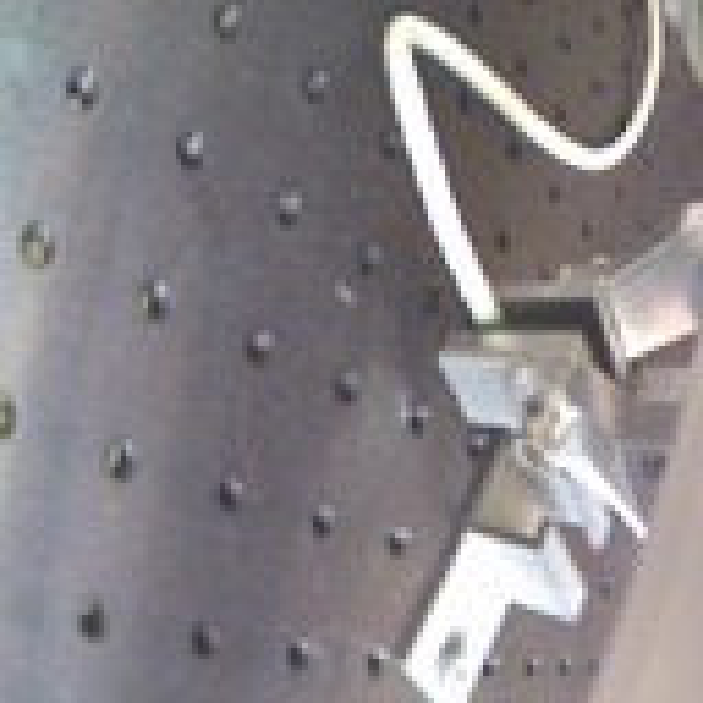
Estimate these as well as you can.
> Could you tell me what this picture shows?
A blurry close view of a dark metal surface dotted with rows of holes, with silvery angular metal parts and a pale curving cable on the right.
> How far is the fixture at [508, 573] from where the picture was taken (cm)? Reply in plain English.
Somewhere near 16.1 centimetres.
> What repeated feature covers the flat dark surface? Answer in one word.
Holes
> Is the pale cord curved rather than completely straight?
Yes, it bends and curves.
> distance from camera to pixel [431, 387] (cm)? Reply in plain English.
That's 15.4 centimetres.
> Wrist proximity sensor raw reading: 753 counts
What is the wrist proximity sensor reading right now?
The wrist proximity sensor reads 753 counts.
